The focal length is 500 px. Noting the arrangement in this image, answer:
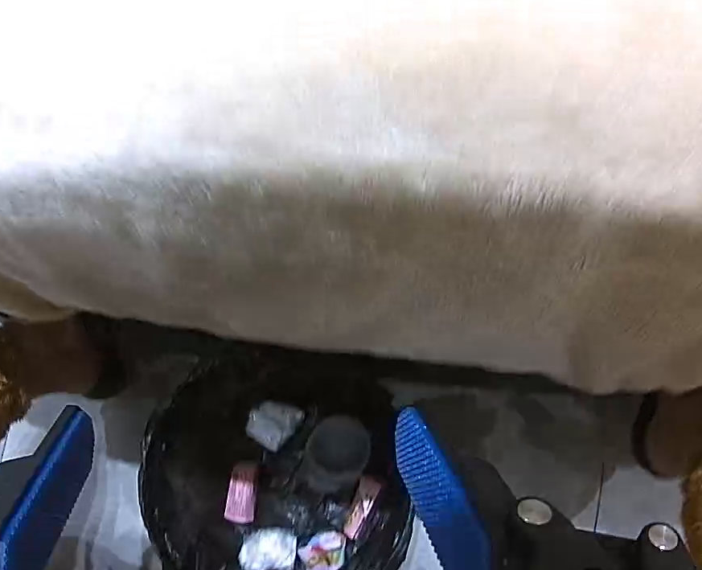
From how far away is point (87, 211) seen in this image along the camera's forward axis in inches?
5.69

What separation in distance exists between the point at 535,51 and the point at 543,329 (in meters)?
0.102

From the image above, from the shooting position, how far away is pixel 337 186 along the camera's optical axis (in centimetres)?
12.5

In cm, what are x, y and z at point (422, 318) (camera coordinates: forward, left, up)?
(18.4, -2.7, -1.2)

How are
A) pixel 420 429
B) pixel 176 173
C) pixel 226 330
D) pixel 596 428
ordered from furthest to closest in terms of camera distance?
pixel 596 428 > pixel 226 330 > pixel 176 173 > pixel 420 429

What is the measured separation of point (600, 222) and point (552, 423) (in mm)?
440

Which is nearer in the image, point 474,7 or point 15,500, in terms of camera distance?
point 15,500

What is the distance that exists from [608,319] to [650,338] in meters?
0.029

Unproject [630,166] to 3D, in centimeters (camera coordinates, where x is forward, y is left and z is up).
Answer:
(10.9, -7.3, 2.9)

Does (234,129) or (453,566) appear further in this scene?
(234,129)

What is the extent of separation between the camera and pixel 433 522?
0.093m

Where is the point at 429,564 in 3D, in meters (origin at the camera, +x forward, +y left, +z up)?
(0.460, -0.097, -0.291)

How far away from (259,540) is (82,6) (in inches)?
19.15

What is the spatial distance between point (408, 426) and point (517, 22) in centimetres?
10.7

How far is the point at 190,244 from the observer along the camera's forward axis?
155 mm

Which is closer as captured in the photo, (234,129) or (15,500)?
(15,500)

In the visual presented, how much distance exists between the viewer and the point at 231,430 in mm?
488

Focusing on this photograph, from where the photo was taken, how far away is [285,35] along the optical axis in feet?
0.404

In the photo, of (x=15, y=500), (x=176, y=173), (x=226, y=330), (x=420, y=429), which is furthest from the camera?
(x=226, y=330)

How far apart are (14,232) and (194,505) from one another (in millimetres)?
380

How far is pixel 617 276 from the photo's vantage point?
0.134m

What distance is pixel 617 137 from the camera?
10.8cm

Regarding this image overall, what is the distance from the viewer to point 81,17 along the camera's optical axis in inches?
5.45
